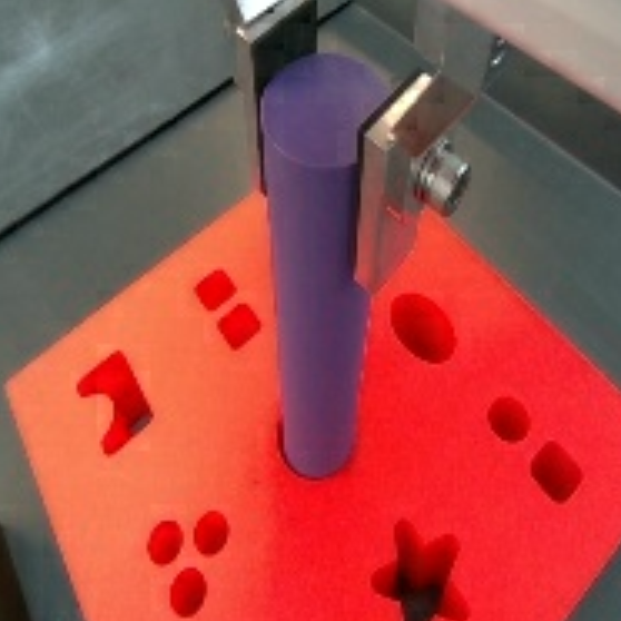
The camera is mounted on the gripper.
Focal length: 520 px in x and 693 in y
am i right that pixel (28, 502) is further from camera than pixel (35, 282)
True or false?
False
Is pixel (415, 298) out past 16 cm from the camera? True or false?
True
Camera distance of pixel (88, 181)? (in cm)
The camera is 42.0 cm from pixel (88, 181).
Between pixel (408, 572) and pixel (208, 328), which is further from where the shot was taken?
Pixel (208, 328) is the farther one.
